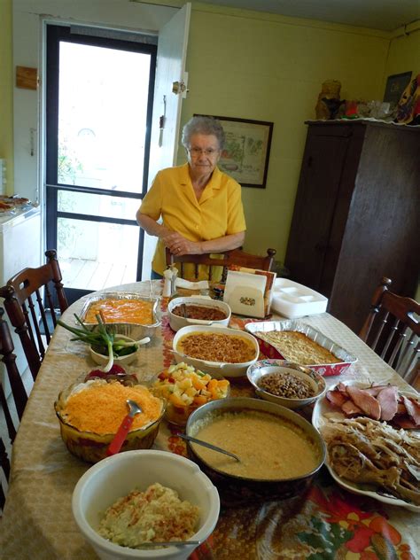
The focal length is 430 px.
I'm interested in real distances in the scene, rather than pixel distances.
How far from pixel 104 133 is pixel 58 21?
0.87m

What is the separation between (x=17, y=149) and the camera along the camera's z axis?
3246 mm

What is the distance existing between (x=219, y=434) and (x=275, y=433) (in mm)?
123

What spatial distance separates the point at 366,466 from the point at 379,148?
219 centimetres

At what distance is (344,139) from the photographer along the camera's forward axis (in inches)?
106

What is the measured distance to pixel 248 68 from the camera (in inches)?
123

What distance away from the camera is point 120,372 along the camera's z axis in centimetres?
112

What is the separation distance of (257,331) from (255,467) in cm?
74

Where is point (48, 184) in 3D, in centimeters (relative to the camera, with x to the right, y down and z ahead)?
(-137, -81, 360)

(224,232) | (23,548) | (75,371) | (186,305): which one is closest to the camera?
(23,548)

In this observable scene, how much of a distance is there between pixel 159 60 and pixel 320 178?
4.85 feet

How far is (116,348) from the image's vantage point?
1.25 metres

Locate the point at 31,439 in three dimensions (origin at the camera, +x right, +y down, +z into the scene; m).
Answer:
(-0.39, 0.35, 0.92)

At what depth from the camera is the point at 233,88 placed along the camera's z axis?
3133mm

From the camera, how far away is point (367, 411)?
106 cm

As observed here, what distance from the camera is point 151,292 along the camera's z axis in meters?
1.89

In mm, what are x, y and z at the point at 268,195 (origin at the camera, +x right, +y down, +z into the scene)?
(470, -675, 3393)

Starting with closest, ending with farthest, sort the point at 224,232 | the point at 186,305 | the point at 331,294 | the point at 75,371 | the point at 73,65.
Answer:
the point at 75,371
the point at 186,305
the point at 224,232
the point at 331,294
the point at 73,65

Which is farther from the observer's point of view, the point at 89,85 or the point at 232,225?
the point at 89,85

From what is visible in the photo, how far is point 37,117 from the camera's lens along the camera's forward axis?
3.18 m

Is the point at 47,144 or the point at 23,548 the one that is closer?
the point at 23,548

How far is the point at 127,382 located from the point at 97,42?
10.6ft

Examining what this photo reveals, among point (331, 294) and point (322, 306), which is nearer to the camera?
point (322, 306)
